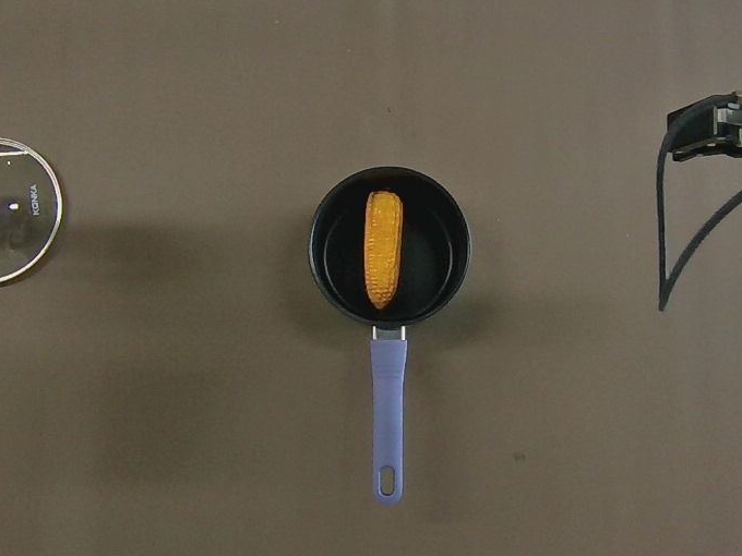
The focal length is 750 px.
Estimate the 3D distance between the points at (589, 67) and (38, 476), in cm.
79.8
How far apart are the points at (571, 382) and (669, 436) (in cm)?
12.7
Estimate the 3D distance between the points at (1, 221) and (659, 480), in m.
0.816
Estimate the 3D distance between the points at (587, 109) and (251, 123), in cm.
40.6
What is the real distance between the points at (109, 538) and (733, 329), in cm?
74.8
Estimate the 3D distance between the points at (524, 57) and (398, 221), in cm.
26.6
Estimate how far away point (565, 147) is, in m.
0.897
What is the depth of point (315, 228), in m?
0.851
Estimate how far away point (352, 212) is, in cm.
88.2
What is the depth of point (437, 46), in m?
0.918
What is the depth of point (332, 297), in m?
0.866
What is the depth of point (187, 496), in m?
0.843
